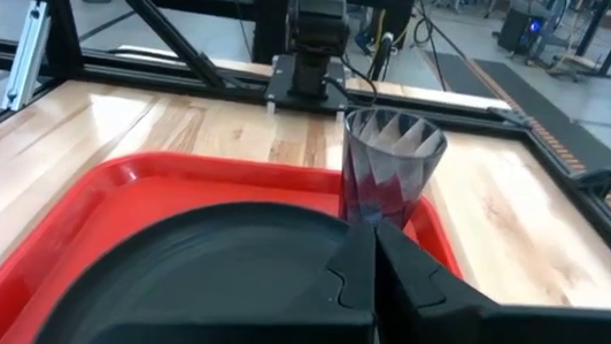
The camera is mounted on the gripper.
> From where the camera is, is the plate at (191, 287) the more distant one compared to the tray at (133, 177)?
No.
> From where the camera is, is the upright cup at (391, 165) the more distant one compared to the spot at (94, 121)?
No.
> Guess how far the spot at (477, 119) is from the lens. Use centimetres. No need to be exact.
Close to 62 centimetres.
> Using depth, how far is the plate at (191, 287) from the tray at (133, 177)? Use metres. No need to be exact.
0.17 metres or so.
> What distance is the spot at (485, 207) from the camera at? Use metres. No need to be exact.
It's 0.43 metres away.
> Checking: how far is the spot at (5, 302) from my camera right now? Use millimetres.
Roughly 255 millimetres from the viewpoint.
